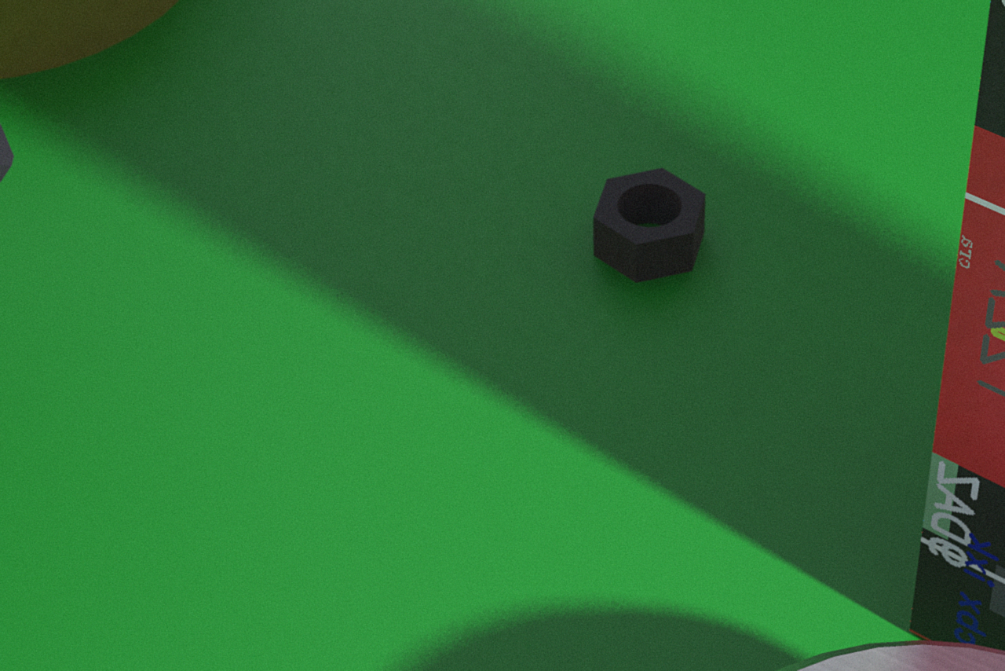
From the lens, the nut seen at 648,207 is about 48.3 cm away.
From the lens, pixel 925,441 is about 44.4 cm away.
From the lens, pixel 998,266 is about 35.0 cm away.
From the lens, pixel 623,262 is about 47.4 cm away.
